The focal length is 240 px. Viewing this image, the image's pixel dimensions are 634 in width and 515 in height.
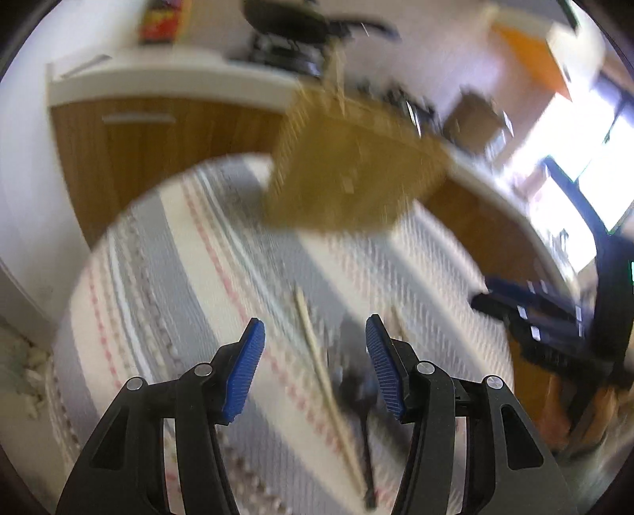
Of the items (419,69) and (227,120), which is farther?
(419,69)

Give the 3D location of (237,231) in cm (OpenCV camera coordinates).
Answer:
(-8.3, -3.3, 24.7)

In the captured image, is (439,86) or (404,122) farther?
(439,86)

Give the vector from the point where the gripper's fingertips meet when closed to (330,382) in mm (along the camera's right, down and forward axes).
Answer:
(12, 69, 63)

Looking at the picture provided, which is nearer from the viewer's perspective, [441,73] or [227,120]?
[227,120]

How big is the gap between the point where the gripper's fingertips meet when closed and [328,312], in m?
0.105

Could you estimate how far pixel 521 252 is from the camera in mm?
764

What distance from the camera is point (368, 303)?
25.8 cm

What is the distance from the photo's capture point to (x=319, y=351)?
207 mm

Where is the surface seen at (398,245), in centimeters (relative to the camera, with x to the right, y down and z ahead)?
(11.7, -2.6, 33.6)

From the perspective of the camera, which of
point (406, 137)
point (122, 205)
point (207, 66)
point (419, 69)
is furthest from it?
point (419, 69)

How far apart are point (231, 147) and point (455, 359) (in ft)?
1.614

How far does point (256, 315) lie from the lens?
20.5cm

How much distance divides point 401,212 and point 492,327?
261mm

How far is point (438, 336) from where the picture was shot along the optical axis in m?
0.269

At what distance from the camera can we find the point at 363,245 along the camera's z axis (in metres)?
0.307

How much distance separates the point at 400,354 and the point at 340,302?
0.522 feet

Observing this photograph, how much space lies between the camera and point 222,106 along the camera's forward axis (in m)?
0.317

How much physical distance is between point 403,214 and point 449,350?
19.0cm

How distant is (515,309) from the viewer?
0.145m

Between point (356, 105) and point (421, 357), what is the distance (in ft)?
0.954

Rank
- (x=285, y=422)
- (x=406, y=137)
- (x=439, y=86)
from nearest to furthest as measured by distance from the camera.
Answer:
1. (x=285, y=422)
2. (x=406, y=137)
3. (x=439, y=86)

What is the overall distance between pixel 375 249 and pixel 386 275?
0.130 feet

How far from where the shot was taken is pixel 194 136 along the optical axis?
1.146 ft

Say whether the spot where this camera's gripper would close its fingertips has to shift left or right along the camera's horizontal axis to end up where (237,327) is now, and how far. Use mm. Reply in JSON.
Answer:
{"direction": "left", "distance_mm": 66}

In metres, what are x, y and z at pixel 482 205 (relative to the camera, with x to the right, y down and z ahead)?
(0.562, -0.196, 0.669)

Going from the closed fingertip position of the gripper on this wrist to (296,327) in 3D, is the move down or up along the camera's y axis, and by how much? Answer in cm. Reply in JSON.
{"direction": "down", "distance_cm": 2.3}
